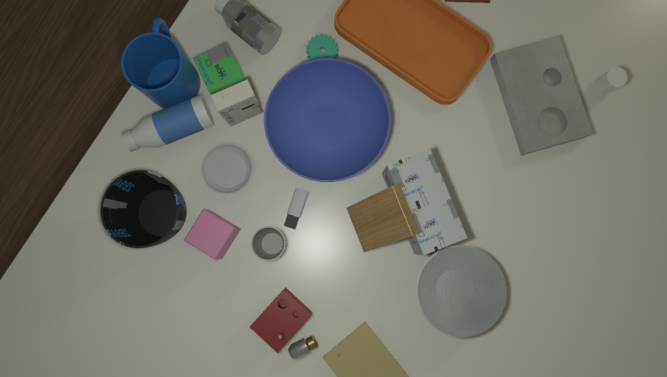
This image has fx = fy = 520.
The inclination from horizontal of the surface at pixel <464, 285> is 0 degrees.
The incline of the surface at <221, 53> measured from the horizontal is 0 degrees.
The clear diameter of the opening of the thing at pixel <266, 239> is 4 cm.
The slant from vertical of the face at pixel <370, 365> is 90 degrees.
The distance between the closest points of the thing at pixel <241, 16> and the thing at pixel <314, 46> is 4 cm.
